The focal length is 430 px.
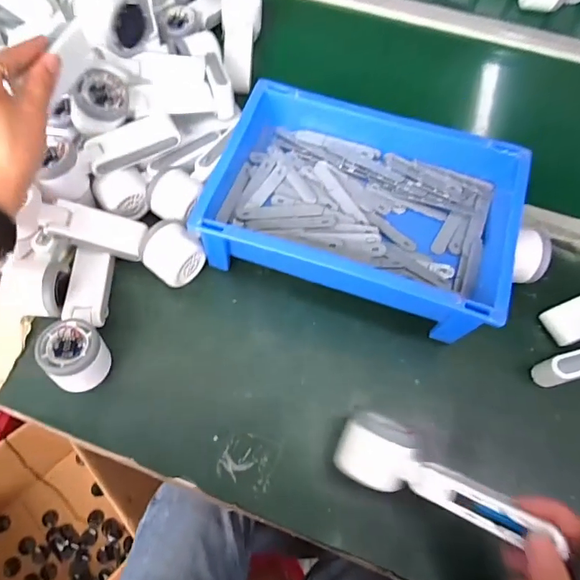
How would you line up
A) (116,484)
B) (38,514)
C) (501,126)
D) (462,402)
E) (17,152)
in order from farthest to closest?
(501,126), (38,514), (116,484), (462,402), (17,152)

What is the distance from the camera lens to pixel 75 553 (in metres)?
0.965

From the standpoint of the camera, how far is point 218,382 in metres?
0.439

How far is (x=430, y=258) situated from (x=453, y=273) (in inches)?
1.07

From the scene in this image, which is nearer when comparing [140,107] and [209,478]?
[209,478]

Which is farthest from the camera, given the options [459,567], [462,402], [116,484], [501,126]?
[501,126]

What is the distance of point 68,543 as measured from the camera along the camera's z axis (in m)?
0.972

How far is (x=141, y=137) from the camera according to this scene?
0.467m

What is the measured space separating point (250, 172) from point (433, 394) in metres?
0.317

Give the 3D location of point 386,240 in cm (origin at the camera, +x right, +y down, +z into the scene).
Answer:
(10.3, -5.3, 48.1)

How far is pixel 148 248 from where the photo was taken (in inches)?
17.31

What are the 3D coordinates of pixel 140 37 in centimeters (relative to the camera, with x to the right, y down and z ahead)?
(-15.4, -25.8, 43.6)

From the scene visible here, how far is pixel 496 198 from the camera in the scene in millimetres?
501

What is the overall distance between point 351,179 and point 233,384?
268mm

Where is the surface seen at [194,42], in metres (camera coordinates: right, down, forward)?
(-0.134, -0.340, 0.593)

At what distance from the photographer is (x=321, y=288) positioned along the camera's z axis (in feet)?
1.584

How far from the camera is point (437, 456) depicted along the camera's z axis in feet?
1.363

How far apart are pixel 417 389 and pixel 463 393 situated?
0.048m

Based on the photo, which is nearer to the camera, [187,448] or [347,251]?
[187,448]

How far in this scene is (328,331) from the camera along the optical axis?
1.520ft

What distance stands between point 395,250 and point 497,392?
180 millimetres

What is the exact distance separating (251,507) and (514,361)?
1.025 ft
